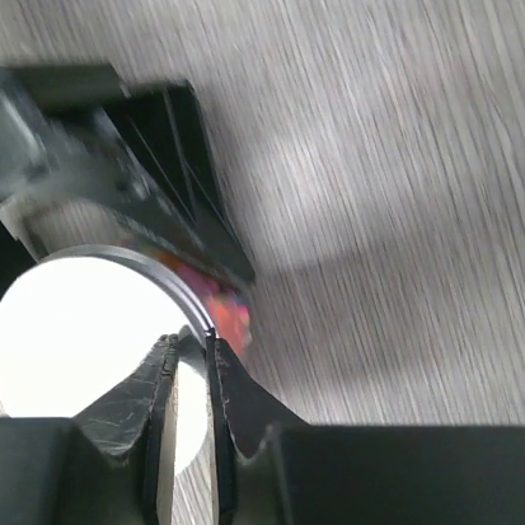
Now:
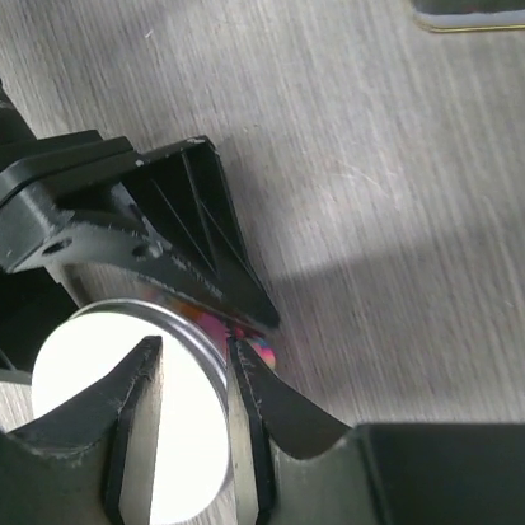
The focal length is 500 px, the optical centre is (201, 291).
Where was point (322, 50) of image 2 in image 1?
out of view
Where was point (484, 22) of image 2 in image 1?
out of view
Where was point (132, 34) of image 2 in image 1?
out of view
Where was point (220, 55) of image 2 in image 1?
out of view
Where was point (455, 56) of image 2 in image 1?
out of view
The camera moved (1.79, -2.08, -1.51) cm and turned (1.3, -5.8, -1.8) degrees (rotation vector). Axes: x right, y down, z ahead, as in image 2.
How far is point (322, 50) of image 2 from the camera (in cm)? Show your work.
In image 1: out of view, so can't triangulate
Depth by eye ≈ 18.5 cm
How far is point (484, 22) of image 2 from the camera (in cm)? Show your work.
In image 1: out of view, so can't triangulate
Depth by eye ≈ 16.0 cm
